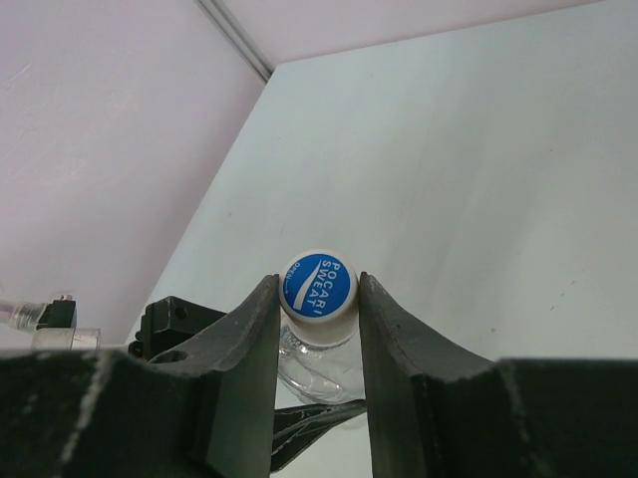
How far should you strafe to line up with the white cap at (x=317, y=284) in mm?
left 1 mm
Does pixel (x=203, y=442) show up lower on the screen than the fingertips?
yes
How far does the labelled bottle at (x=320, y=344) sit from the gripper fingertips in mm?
approximately 22 mm
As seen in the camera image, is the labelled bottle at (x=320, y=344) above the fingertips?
no
